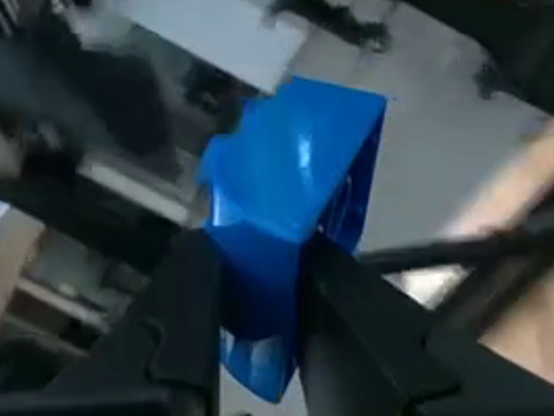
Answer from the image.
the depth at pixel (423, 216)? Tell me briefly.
2.88m.

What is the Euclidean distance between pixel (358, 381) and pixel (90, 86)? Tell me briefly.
Around 0.11m, point to point.

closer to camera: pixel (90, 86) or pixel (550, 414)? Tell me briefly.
Pretty sure it's pixel (550, 414).

